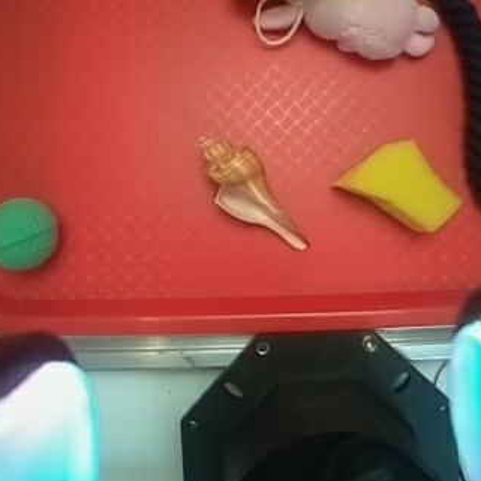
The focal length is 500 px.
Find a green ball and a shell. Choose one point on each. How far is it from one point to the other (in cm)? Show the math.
Green ball: at (23, 236), depth ≈ 26.0 cm
Shell: at (250, 191), depth ≈ 27.3 cm
Gap across the image ≈ 12.4 cm
Depth gap = 27.3 - 26.0 = 1.3 cm
Distance = sqrt(gap across the image^2 + depth gap^2) = sqrt(12.4^2 + 1.3^2) = 12.5 cm
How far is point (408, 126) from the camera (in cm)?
30.0
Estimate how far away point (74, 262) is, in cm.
28.9
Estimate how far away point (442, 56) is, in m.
0.30
